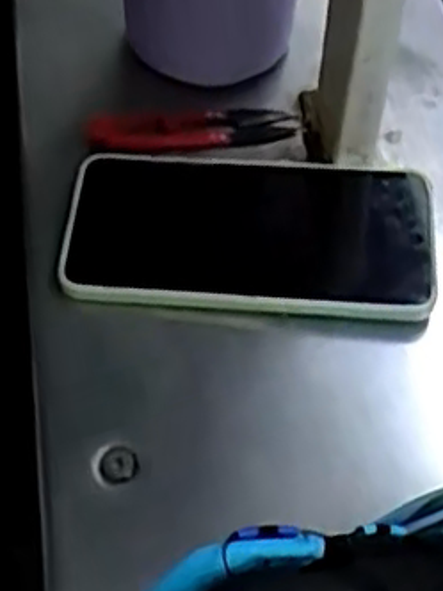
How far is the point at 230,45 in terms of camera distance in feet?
1.62

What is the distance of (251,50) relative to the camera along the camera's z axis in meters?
0.50

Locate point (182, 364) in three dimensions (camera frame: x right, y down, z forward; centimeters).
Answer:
(-1.6, 2.8, 43.0)

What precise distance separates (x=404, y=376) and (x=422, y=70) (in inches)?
7.24

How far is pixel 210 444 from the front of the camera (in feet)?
1.34

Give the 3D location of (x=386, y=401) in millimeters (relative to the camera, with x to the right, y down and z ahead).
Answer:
(66, 42, 420)

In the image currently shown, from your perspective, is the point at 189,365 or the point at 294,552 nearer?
the point at 294,552

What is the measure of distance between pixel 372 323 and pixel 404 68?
0.16 metres

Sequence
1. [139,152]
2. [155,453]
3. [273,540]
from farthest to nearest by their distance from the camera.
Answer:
[139,152]
[155,453]
[273,540]

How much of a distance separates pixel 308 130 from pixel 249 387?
0.479 ft

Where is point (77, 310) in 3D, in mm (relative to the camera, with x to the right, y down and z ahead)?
(-62, 6, 443)

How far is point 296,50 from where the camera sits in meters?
0.54

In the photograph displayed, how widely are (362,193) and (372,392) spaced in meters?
0.10

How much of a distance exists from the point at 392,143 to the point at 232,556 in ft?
0.95

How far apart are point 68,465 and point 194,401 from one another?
5.7 centimetres

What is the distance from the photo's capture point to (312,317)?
438 millimetres

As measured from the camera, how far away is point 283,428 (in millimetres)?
410

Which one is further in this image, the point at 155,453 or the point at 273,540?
the point at 155,453

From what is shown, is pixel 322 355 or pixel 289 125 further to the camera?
pixel 289 125

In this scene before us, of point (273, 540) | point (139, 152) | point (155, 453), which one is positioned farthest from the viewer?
point (139, 152)

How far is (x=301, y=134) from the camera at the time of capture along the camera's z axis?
0.50 metres

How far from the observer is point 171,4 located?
47.3 centimetres

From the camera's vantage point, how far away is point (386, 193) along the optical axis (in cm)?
47.2
